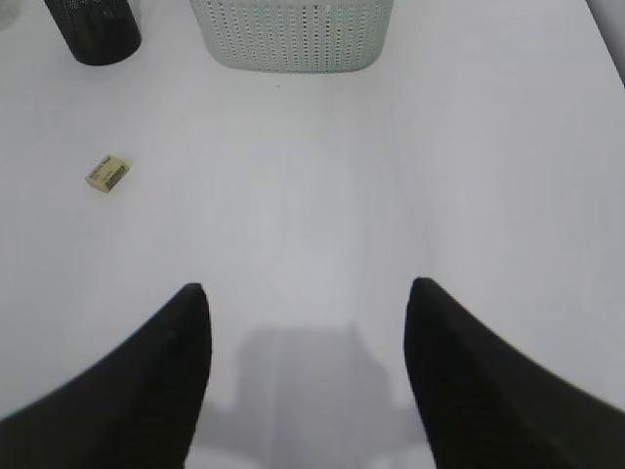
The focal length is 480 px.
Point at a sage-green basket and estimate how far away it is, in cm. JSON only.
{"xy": [291, 34], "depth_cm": 47.7}
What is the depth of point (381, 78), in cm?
49.8
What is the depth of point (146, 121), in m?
0.479
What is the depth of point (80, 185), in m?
0.437
